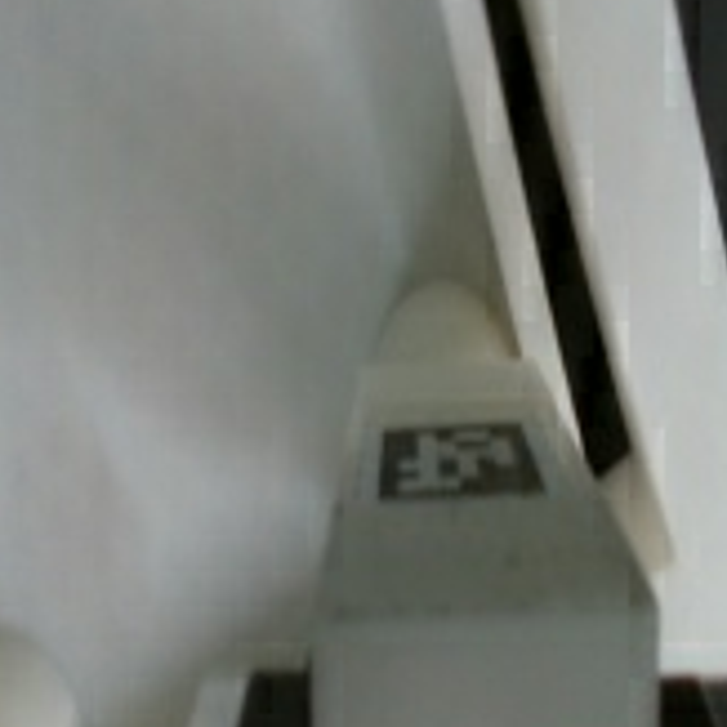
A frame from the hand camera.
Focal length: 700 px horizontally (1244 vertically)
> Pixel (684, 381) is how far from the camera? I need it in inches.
4.9 in
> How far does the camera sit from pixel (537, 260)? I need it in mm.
132 mm
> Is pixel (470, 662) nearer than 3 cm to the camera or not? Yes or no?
no
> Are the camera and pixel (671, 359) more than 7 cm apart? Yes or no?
yes
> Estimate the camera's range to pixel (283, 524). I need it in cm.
16.5 cm
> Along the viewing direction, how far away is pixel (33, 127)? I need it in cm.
15.1 cm
